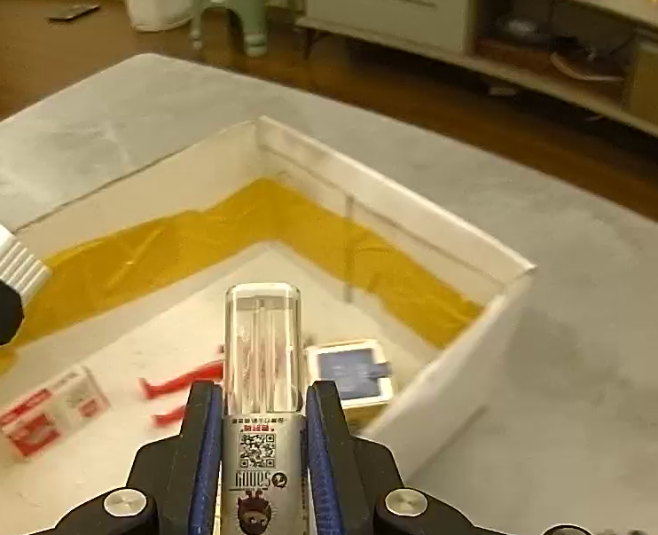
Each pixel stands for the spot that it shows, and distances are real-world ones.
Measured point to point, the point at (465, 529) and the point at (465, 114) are 1.64m apart.
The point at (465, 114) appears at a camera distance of 1.59m.
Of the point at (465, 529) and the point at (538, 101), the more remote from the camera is the point at (538, 101).
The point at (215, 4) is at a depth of 1.85m.
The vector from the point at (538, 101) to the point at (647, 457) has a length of 1.56m.
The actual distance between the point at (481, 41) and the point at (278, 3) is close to 0.87m.
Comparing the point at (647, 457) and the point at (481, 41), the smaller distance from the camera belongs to the point at (647, 457).
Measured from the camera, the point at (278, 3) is 1.95m away.
